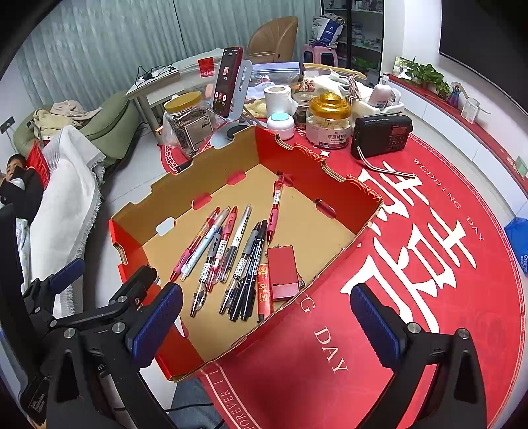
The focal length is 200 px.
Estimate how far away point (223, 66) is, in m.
0.338
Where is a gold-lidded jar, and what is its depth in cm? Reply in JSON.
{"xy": [328, 120], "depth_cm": 35.3}
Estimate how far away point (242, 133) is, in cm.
32.1
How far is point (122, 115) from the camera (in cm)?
121.6
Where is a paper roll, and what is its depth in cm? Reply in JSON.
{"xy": [277, 99], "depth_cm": 40.0}
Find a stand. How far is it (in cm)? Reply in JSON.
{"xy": [240, 93], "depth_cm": 33.4}
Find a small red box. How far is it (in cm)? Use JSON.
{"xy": [282, 272], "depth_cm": 24.5}
